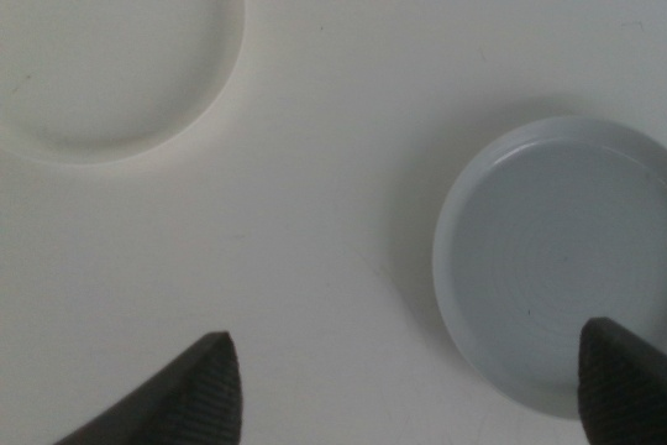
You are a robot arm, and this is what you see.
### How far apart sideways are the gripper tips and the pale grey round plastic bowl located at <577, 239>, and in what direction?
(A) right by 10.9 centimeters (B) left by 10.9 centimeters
(A)

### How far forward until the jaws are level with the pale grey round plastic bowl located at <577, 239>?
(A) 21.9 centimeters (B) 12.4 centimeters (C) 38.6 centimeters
(A)

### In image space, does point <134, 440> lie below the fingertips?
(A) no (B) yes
(B)

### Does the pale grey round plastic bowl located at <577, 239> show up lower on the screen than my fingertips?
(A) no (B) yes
(A)

